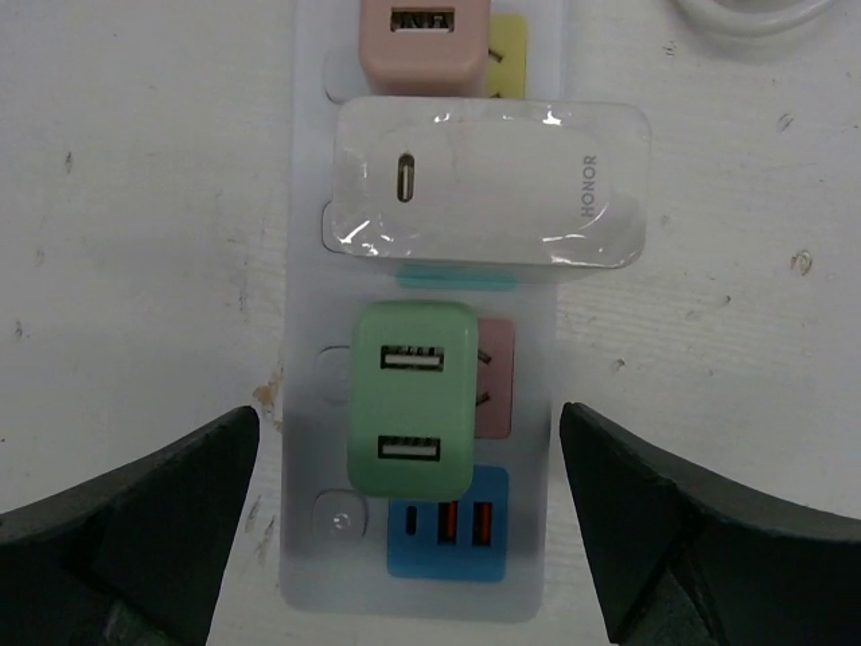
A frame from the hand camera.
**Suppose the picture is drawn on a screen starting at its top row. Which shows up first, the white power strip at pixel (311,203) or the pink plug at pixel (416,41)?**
the pink plug

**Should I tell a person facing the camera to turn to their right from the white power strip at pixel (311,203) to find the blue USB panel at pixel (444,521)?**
no

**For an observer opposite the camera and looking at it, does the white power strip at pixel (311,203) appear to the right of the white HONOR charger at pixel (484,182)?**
yes

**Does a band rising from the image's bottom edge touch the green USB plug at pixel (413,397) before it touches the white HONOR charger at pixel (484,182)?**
yes

